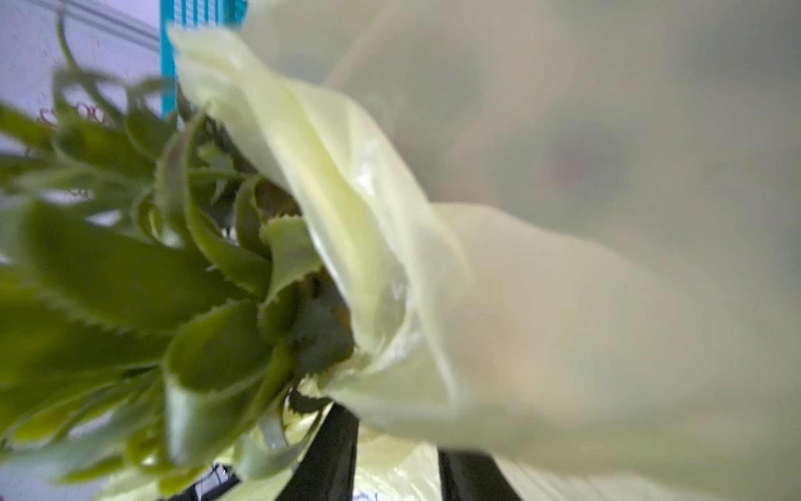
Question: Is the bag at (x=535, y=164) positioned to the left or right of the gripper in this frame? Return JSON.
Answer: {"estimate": "right"}

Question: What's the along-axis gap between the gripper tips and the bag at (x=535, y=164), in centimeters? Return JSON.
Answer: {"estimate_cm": 11.3}

